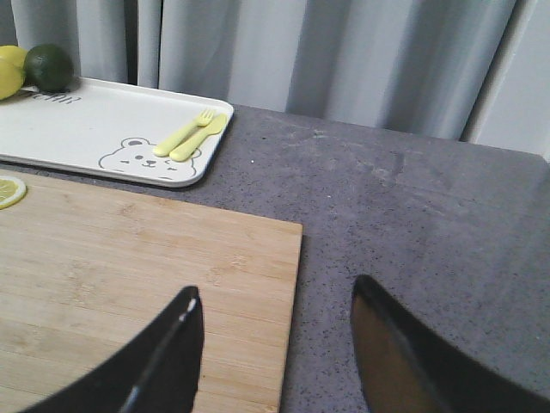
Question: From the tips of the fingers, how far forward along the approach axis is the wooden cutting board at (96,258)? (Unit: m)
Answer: 0.216 metres.

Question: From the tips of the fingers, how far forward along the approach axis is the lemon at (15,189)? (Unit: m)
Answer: 0.289 metres.

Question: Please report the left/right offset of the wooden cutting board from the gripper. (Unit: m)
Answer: Left: 0.152 metres.

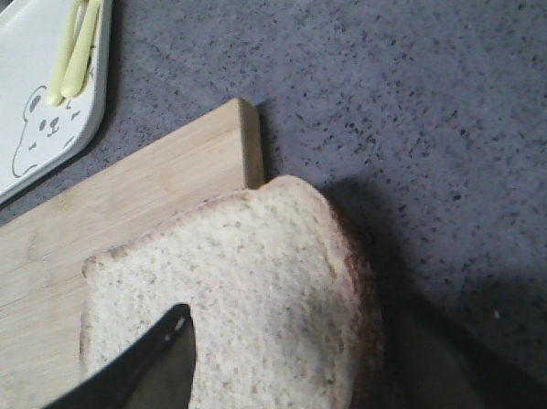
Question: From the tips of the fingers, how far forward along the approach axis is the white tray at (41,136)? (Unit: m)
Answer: 0.267 metres.

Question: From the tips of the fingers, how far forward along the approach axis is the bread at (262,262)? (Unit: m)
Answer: 0.049 metres.

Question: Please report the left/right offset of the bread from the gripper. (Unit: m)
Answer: Left: 0.013 metres.

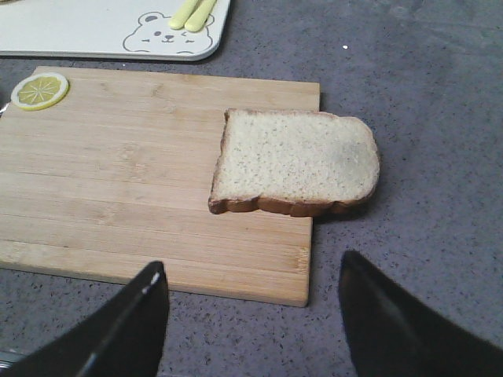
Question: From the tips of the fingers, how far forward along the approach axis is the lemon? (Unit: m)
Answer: 0.326 metres.

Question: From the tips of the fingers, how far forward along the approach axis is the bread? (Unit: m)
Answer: 0.217 metres.

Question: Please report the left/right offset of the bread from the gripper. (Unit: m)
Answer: Right: 0.033 metres.

